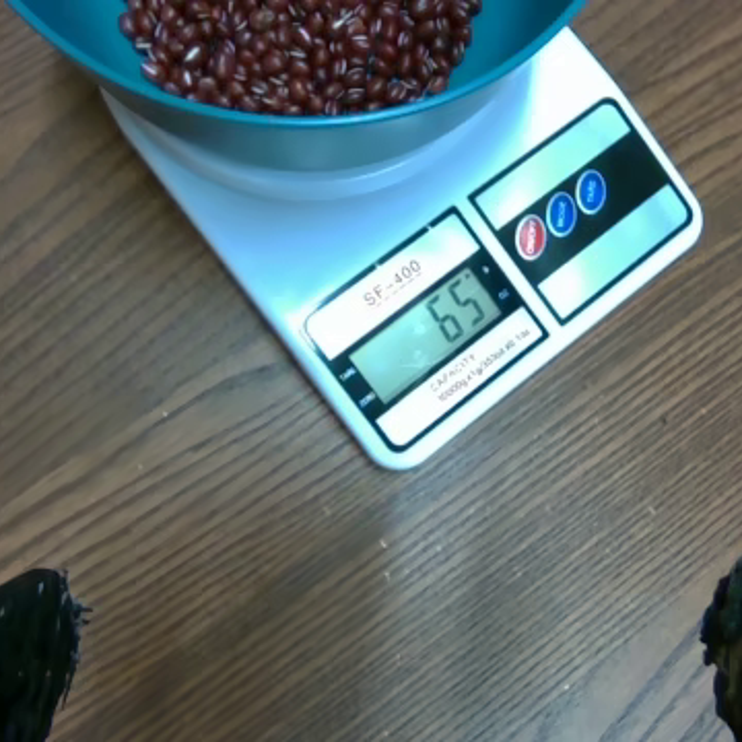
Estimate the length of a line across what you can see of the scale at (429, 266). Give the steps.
Physical size ≈ 15.1 cm
Edges: (246, 292), (579, 41)
Size in pixels = sqrt((579 - 246)^2 + (292 - 41)^2) = 417 px
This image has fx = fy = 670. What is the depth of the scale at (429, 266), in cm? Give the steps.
Depth = focal length * physical size / size in pixels = 670 * 15.1 / 417 = 24.3 cm
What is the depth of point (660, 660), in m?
0.234
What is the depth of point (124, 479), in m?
0.225
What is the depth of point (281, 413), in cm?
23.4
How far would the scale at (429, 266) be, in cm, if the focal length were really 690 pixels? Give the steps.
Depth = focal length * physical size / size in pixels = 690 * 15.1 / 417 = 25.0 cm
